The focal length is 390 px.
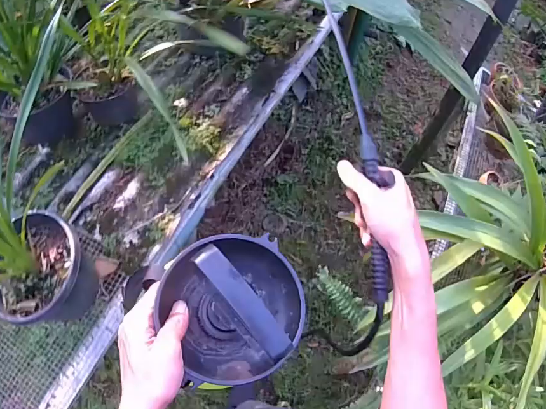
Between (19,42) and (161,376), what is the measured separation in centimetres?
70.0

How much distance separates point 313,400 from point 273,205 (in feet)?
2.565

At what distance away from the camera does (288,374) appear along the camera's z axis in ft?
4.526

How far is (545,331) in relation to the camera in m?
0.476

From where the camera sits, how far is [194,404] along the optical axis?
4.096ft

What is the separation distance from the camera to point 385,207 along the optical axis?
1.250 ft

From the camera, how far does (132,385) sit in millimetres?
302

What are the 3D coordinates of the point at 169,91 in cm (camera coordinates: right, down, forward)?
(-26.8, -31.9, 102.4)

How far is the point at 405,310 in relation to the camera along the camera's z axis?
38.4 centimetres

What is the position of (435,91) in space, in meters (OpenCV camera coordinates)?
(0.985, -0.701, 2.130)

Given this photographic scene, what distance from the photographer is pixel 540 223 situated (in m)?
0.517

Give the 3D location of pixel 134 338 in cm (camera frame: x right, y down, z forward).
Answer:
(-12.1, 11.8, 31.6)

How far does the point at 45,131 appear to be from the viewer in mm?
917

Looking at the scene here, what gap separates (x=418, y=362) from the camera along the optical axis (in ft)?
1.200

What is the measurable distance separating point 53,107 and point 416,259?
0.987 m
